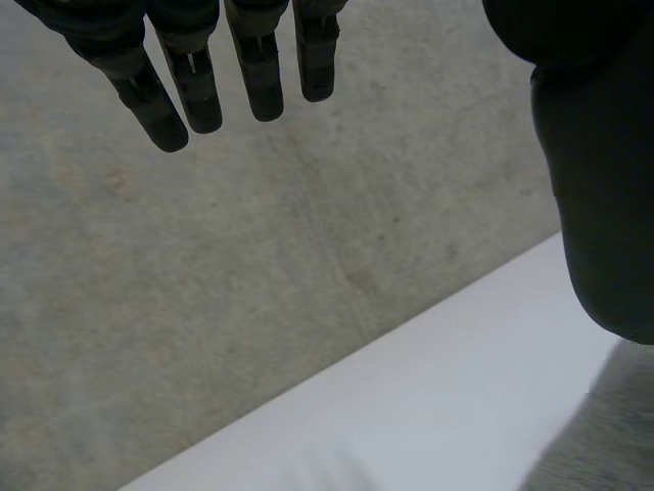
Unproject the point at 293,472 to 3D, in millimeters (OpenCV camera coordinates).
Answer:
(-36, 236, 421)

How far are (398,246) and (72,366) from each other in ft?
1.765

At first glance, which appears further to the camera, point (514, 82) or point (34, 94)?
point (514, 82)

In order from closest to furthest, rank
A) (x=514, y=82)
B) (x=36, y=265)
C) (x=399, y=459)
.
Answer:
(x=399, y=459) < (x=36, y=265) < (x=514, y=82)

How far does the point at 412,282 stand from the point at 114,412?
1.678ft

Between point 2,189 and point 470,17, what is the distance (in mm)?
841

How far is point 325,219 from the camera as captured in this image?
2.216 ft

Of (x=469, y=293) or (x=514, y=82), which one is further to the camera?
(x=514, y=82)

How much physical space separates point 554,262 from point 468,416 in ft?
1.287

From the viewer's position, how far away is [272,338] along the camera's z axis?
644mm

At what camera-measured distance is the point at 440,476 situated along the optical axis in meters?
0.323

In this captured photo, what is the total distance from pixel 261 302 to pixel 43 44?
49.0 cm

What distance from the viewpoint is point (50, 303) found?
1.850 feet

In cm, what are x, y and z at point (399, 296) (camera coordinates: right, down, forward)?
(12.5, 8.3, 70.6)

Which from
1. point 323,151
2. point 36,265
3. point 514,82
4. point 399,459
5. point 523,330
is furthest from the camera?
point 514,82

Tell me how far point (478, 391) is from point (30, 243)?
2.013 feet

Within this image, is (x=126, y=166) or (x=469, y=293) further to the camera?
(x=469, y=293)

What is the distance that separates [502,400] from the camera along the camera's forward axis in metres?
0.381

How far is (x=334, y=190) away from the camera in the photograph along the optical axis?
682mm

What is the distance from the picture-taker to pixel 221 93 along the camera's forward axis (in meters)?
0.636

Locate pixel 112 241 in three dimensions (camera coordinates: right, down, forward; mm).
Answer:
(-317, -10, 588)

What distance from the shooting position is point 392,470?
35.6 cm

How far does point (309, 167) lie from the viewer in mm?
672
